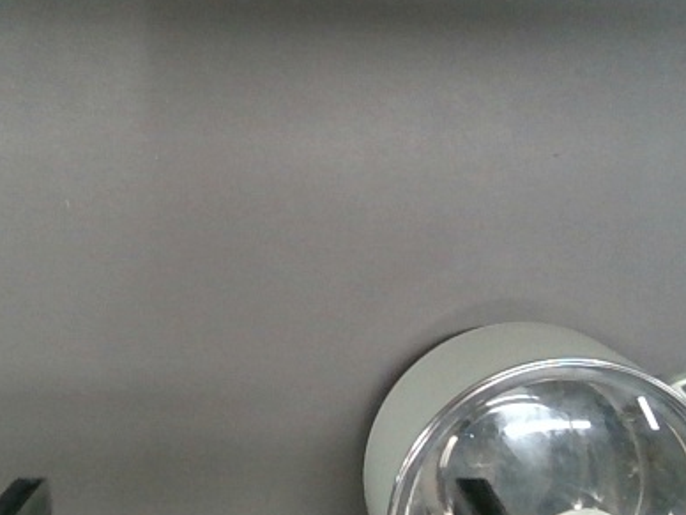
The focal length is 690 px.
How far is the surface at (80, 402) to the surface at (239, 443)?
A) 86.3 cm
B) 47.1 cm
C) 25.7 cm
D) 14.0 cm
D
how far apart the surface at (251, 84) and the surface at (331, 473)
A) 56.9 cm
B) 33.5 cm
B
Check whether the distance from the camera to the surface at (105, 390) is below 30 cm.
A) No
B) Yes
A
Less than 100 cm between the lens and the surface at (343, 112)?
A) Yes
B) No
A
